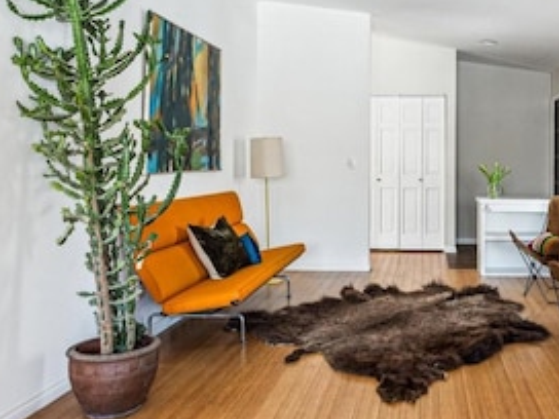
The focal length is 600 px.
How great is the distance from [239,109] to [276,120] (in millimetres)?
702

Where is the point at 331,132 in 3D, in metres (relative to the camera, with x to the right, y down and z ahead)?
(0.61, -0.85, 6.70)

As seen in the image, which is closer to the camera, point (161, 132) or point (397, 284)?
point (161, 132)

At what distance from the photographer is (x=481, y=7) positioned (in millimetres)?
5575

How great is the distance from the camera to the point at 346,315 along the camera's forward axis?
4.70 metres

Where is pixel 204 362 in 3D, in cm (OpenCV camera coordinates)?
(-41, 92, 384)

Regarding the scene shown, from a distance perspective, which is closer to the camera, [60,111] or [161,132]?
[60,111]

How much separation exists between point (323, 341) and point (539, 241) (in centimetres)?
250

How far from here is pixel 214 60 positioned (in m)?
5.48

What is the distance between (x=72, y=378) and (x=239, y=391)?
78 centimetres

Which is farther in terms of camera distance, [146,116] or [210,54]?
[210,54]

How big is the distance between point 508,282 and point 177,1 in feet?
13.0

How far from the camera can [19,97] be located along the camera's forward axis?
3102 millimetres

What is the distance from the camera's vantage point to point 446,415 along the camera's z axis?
2.75 meters

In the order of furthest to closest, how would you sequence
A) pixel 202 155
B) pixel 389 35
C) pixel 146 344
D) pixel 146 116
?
pixel 389 35, pixel 202 155, pixel 146 116, pixel 146 344

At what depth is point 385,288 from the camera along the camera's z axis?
559 centimetres

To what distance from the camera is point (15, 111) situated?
3064 millimetres

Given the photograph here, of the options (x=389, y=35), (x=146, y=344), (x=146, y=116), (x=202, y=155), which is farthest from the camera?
(x=389, y=35)

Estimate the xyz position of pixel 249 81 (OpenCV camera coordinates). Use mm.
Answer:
(-251, -1334, 6520)

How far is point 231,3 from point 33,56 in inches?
126

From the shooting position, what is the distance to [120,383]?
9.73 ft

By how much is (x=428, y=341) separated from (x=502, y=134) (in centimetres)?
570

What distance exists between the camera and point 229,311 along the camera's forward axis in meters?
5.03
